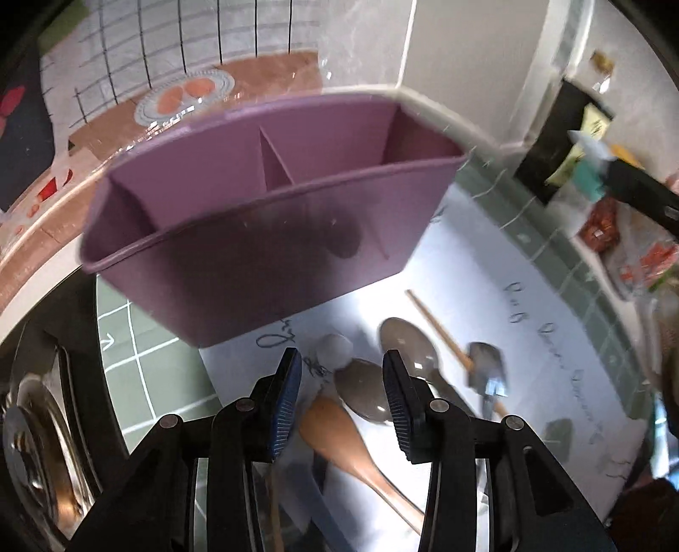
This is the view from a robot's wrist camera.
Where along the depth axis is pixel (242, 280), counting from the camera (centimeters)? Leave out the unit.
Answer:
11.6
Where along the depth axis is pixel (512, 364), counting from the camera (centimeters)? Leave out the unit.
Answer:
16.3
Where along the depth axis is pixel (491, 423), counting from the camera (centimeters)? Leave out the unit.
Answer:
6.7
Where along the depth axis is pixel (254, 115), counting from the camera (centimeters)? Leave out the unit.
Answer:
11.8
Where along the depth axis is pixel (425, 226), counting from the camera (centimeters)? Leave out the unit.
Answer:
15.8
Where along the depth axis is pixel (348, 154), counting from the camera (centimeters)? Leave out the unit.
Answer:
16.4
